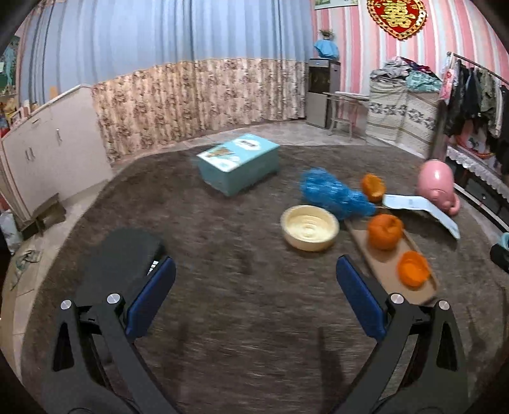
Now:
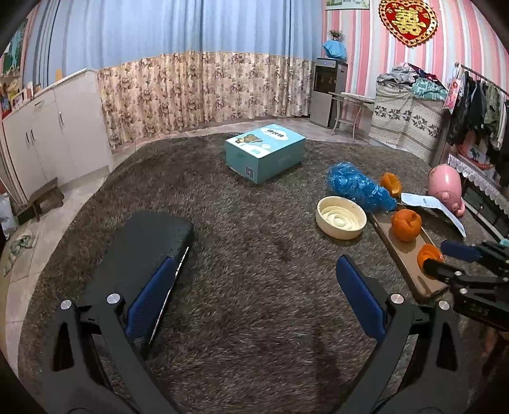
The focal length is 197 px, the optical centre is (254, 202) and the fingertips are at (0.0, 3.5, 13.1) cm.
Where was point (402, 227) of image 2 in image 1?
[378, 235]
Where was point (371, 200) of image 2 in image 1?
[345, 207]
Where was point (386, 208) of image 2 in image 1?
[363, 214]
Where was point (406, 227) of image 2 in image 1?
[382, 234]
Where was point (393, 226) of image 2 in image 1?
[370, 233]
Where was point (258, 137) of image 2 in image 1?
[230, 149]
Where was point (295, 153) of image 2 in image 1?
[269, 162]
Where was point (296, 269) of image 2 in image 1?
[255, 283]
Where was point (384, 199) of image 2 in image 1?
[360, 205]
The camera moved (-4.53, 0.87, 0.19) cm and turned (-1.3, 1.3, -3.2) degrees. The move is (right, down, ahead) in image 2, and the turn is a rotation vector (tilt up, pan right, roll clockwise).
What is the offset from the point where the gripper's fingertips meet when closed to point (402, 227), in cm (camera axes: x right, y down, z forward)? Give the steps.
Same point in image 1: (378, 235)
Lens distortion: too large to triangulate
Depth ≈ 17.6 cm
Right of the camera ≈ 16.8 cm
Down from the camera ≈ 2.8 cm
From the fingertips = (right, down, depth) − fingertips = (16.8, 2.8, 17.6) − (0.0, 3.5, 13.1) = (16.8, -0.7, 4.5) cm
If I closed now, would that point be between the fingertips? no
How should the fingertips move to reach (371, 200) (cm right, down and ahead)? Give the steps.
Same point in image 1: (345, 207)
Lens distortion: too large to triangulate
Depth ≈ 21.6 cm
Right of the camera ≈ 14.6 cm
Down from the camera ≈ -0.3 cm
From the fingertips = (right, down, depth) − fingertips = (14.6, -0.3, 21.6) − (0.0, 3.5, 13.1) = (14.6, -3.8, 8.5) cm
If I closed now, would that point be between the fingertips? no
